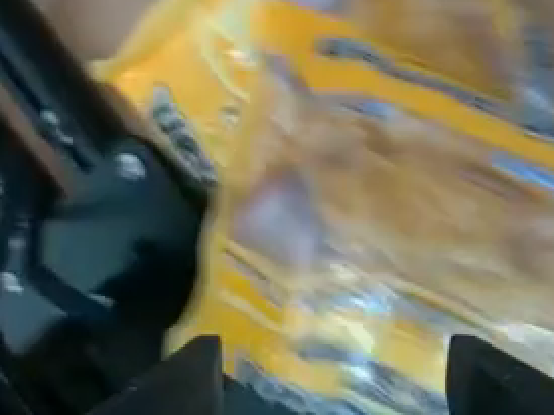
<question>i need the depth for the surface at x=21, y=51
(Unit: millimeters) A rough figure will do. Digits only.</question>
<answer>243</answer>
<question>camera to the surface at x=101, y=377 distance pls
(Unit: millimeters) A rough figure will do. Digits only.</question>
<answer>196</answer>
<question>Give me the range from the camera to the surface at x=55, y=244. (Unit: millimeters) A rough figure will do. Digits only.</question>
<answer>258</answer>
<question>Estimate the distance from the camera to the surface at x=182, y=283. (Unit: millimeters) A rough figure will do. Digits only.</question>
<answer>227</answer>
<question>Give the depth of the surface at x=113, y=9 relative to the camera. (Unit: millimeters) A rough figure will do. Digits only.</question>
<answer>230</answer>
<question>How far does the camera sit from the surface at x=77, y=321 (millimeters)? A rough figure will do. Digits only.</question>
<answer>217</answer>
